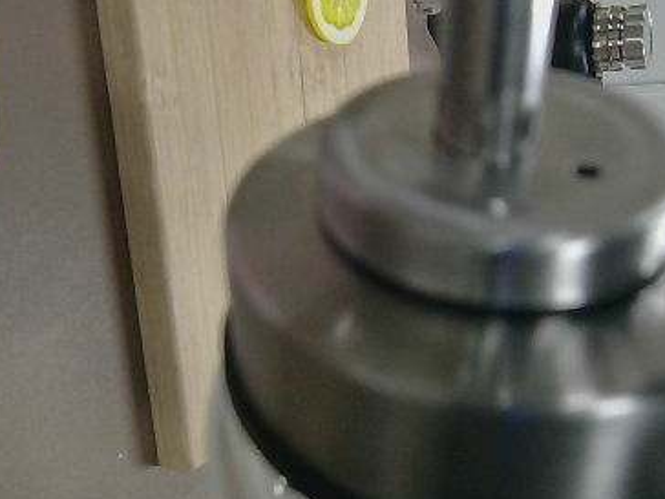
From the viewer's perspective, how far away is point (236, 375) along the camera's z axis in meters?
0.210

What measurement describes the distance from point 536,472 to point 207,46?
20.9cm

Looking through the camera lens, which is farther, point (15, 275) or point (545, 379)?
point (15, 275)

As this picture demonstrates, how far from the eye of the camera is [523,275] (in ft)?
0.599

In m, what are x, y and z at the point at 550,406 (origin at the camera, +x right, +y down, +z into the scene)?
(0.046, 0.033, 0.176)

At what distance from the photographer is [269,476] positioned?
207 mm

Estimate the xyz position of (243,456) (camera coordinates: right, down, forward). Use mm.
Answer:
(-22, 52, 214)

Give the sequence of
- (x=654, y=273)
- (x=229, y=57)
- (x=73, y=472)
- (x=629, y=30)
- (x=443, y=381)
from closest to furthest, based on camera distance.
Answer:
(x=443, y=381) → (x=654, y=273) → (x=73, y=472) → (x=229, y=57) → (x=629, y=30)

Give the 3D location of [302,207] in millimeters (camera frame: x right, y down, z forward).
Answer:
(-8, -11, 218)

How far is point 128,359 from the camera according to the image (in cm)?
31.4

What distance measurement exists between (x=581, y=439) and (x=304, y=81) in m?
0.246

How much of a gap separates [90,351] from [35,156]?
7.0cm

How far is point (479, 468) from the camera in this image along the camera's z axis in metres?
0.180

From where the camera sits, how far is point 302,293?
7.64 inches

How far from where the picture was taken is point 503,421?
17.5cm

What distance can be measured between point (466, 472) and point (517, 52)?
0.294ft

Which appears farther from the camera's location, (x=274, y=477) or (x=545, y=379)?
(x=274, y=477)

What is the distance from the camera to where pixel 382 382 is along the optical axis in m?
0.177

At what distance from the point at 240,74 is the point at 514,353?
20.1 centimetres

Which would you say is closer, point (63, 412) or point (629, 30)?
point (63, 412)

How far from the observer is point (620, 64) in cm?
64.6

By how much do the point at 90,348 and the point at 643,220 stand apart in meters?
0.192

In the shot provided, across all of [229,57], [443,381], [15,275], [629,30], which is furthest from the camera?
[629,30]
